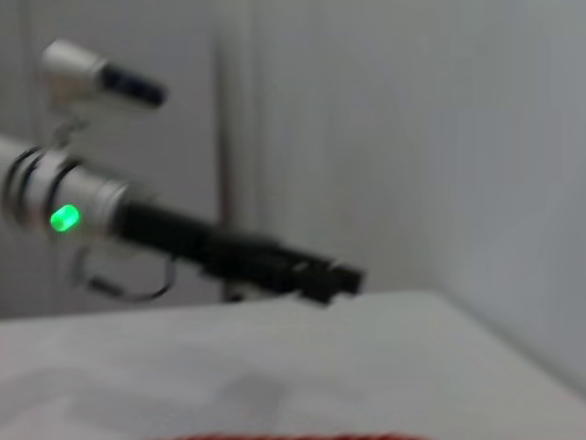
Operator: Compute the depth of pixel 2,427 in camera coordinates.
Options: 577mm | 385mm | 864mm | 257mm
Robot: 577mm
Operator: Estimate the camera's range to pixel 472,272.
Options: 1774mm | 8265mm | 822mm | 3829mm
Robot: 822mm
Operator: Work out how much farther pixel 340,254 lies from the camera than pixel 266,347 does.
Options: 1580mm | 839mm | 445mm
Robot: 445mm
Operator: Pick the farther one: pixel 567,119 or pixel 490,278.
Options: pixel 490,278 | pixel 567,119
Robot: pixel 490,278
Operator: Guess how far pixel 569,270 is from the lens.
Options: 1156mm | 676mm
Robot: 676mm
